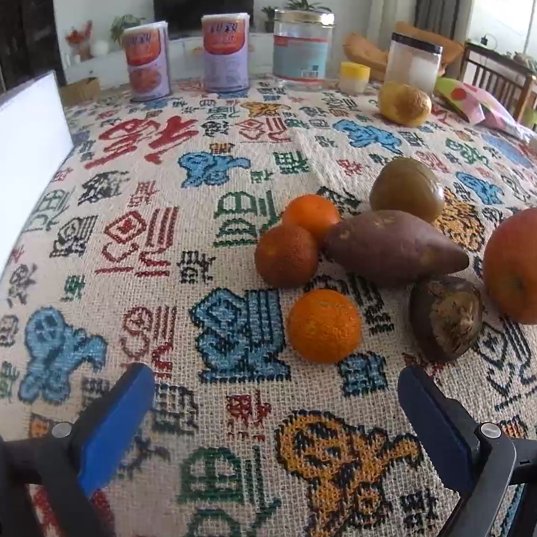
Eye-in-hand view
Does a 0.6 inches opening suffice to grasp the mandarin located at x=323, y=322 across its width?
Options: No | Yes
No
Who is nearer to the camera, the greenish fruit located at x=407, y=186 or the big red apple located at x=531, y=265?
Options: the big red apple | the greenish fruit
the big red apple
The sweet potato located at x=391, y=247 from the big red apple located at x=531, y=265, distance?
Options: 3.2 inches | 1.6 inches | 0.8 inches
3.2 inches
Tell me the distance from the camera to the sweet potato located at x=391, y=247.
Options: 1.9 inches | 5.3 inches | 3.7 inches | 2.7 inches
5.3 inches
